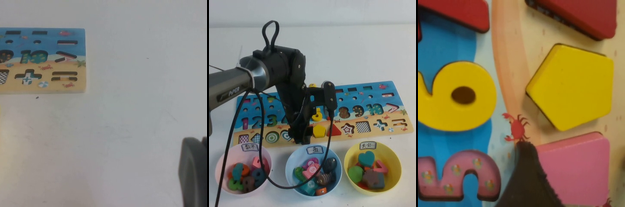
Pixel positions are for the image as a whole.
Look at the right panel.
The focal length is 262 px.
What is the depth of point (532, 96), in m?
0.108
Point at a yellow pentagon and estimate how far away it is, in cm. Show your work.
Location: (573, 86)
Edges: (551, 123), (598, 53)
Span in pixels = sqrt((598 - 551)**2 + (123 - 53)**2) = 84 px
Physical span ~ 3.3 cm
Distance from the camera = focal length * physical span / span in pixels = 262 * 3.3 / 84 = 10.3 cm
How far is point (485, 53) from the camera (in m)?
0.109
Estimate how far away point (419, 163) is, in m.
0.122
